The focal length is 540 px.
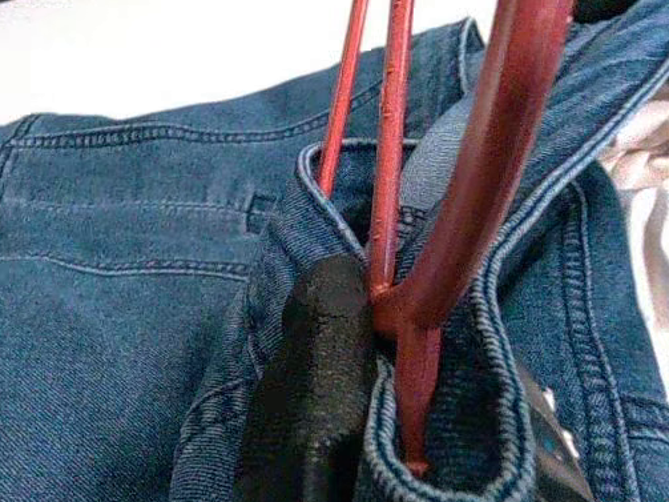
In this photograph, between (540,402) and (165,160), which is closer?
(540,402)

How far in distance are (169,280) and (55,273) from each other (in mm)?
40

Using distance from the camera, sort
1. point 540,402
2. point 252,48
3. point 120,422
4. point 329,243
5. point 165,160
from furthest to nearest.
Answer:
point 252,48 → point 165,160 → point 120,422 → point 329,243 → point 540,402

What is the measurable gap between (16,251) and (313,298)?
18.8cm

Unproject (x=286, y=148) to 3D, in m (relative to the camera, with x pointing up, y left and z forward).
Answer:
(0.045, 0.021, 0.236)

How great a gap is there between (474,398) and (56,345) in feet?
0.460

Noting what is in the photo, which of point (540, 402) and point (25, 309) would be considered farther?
point (25, 309)

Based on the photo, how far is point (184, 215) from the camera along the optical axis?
0.221 metres

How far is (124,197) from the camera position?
22.9cm

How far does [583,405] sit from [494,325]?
0.069 meters

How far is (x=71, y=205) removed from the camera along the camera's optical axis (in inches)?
8.88

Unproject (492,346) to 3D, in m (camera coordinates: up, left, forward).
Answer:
(-0.011, -0.018, 0.062)

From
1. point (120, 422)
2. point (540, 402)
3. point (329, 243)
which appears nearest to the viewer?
point (540, 402)

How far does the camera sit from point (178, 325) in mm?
181

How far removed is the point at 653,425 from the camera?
117 mm

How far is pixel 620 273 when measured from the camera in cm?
14.3

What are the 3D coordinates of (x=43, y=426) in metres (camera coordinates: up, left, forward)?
(-0.046, 0.076, 0.140)

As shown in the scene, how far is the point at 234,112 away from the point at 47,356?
0.459 feet

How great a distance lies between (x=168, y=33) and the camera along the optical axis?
0.362m

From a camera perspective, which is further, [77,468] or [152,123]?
[152,123]

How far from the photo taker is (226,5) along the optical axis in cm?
39.1

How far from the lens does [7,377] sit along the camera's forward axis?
0.493 feet

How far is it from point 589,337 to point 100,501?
0.125 m
